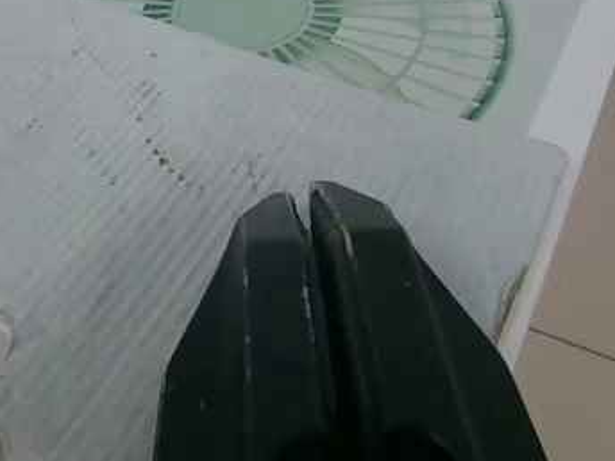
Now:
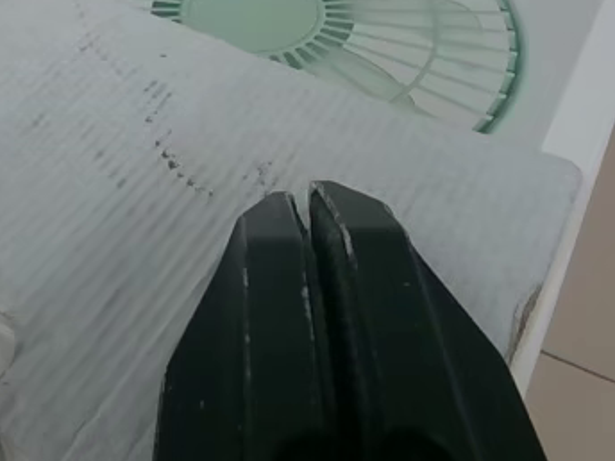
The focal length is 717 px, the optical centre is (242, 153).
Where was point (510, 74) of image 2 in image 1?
[497, 60]
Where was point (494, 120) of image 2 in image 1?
[481, 107]
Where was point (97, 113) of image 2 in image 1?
[90, 114]
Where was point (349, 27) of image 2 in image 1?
[337, 21]
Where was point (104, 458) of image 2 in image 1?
[98, 447]
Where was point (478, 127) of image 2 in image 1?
[465, 114]
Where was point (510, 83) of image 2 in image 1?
[497, 69]
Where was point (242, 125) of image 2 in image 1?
[231, 121]
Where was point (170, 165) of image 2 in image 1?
[161, 161]
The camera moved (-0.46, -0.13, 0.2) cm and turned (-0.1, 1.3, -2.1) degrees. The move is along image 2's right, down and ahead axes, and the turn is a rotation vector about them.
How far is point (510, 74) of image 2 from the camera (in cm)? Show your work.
In image 1: (497, 60)
Lens distortion: small
Corrected for the turn = (497, 60) rotated by (0.1, -1.3, 2.1) degrees = (482, 68)
Disparity in x = 482 - 510 = -28 px
Pixels from centre = 482 - 242 = 240 px
Depth = (focal length * move right - pixels from centre * move ahead) / disparity = (717 * (-0.46) - 240 * 0.2) / (-28) = (-329.82 - 48) / (-28) = -377.82 / (-28) = 13.5 cm
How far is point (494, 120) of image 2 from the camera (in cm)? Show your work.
In image 1: (481, 107)
Lens distortion: small
Corrected for the turn = (481, 107) rotated by (0.1, -1.3, 2.1) degrees = (465, 115)
Disparity in x = 465 - 494 = -29 px
Pixels from centre = 465 - 242 = 223 px
Depth = (focal length * move right - pixels from centre * move ahead) / disparity = (717 * (-0.46) - 223 * 0.2) / (-29) = (-329.82 - 44.6) / (-29) = -374.42 / (-29) = 12.9 cm
